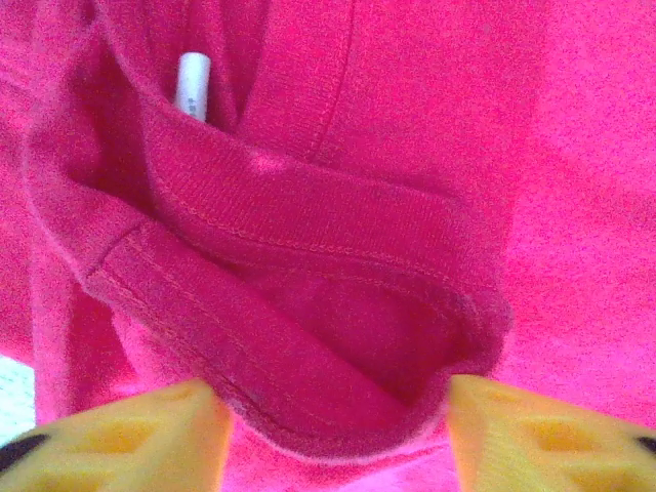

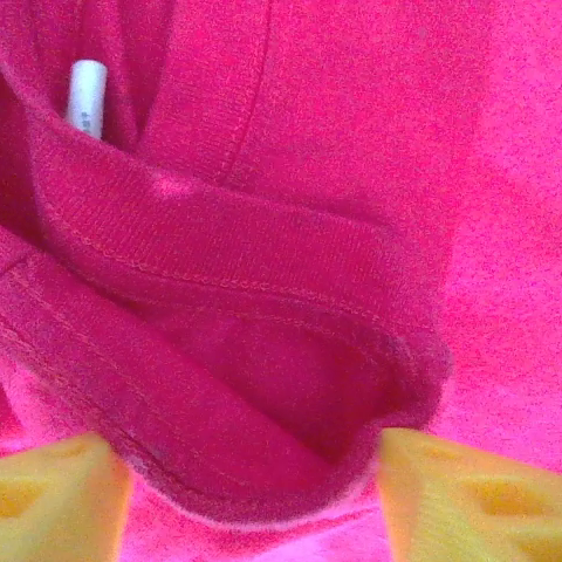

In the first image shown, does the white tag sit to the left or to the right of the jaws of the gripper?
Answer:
left
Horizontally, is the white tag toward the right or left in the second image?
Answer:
left
